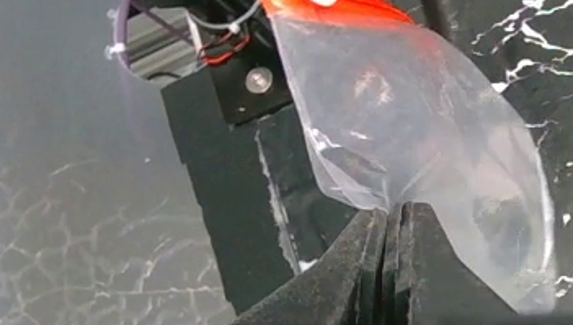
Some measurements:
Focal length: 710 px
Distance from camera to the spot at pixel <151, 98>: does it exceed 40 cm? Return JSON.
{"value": true}
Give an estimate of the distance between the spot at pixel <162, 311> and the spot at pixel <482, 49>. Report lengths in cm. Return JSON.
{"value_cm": 27.7}
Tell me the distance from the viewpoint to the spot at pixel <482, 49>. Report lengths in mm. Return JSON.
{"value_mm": 456}
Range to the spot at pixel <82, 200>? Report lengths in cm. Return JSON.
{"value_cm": 55.4}
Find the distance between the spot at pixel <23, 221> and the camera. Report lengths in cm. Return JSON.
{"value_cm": 57.0}
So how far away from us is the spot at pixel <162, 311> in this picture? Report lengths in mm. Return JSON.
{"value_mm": 505}
